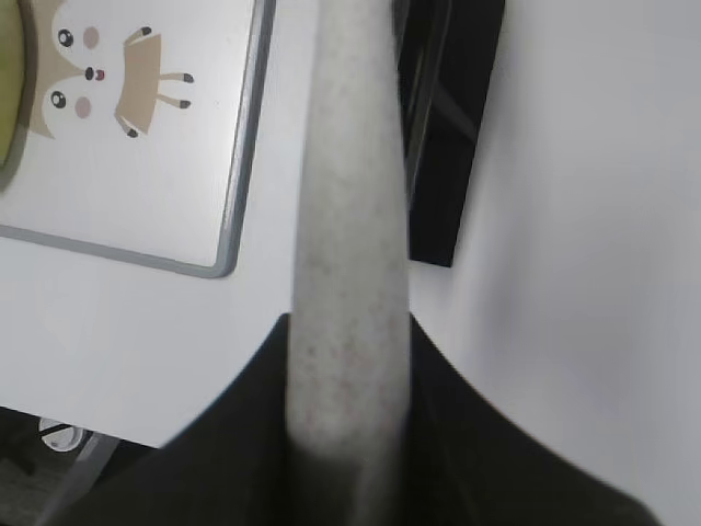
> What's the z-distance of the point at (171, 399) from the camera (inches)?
Looks like 14.0in.
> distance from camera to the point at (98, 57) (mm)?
Approximately 333mm.
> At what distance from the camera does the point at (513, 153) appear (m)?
0.313m or so.
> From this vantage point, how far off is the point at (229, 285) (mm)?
Its depth is about 343mm.
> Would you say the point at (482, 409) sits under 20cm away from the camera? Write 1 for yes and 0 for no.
1
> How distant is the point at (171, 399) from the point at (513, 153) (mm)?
About 266mm.
